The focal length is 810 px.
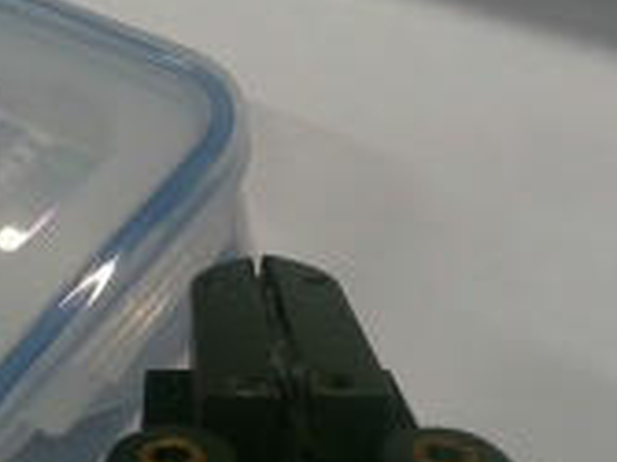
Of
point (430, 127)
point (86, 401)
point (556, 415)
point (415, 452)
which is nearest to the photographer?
point (415, 452)

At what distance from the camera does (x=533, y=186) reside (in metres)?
0.189

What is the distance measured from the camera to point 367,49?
0.723ft

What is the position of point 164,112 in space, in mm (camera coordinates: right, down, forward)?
(-26, -21, 143)

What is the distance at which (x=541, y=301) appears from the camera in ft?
0.565

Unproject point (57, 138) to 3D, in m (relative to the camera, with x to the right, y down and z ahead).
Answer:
(-0.045, -0.017, 0.141)

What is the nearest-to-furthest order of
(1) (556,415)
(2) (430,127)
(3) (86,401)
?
(3) (86,401)
(1) (556,415)
(2) (430,127)

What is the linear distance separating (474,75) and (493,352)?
0.254ft

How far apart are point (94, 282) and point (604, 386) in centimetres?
9.8

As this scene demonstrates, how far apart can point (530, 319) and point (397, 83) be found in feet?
0.242

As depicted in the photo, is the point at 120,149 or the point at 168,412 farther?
the point at 120,149

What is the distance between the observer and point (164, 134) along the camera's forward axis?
0.140 meters

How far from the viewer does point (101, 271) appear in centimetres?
12.6

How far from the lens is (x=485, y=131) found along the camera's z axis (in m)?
0.200

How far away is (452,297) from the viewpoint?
174mm

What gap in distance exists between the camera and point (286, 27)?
0.751 feet

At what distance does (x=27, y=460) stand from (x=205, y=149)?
0.075 m

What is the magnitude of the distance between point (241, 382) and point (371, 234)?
0.111 m

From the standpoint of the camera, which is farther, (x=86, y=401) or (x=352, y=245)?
(x=352, y=245)

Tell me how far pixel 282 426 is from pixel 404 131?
0.447ft

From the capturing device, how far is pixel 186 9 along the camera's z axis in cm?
23.9

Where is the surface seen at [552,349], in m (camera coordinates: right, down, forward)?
(0.047, 0.024, 0.166)

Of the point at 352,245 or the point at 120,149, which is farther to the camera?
the point at 352,245
